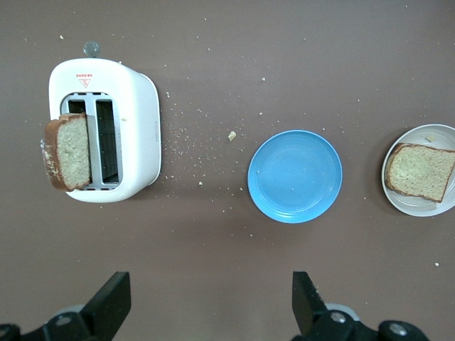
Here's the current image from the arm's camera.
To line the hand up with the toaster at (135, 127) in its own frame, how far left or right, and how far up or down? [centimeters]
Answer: The gripper should go 13.7 centimeters to the left and 11.0 centimeters up.
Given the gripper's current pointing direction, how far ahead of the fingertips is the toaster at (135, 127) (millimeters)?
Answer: Roughly 273 millimeters ahead of the tips.
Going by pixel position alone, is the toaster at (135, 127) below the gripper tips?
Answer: No.
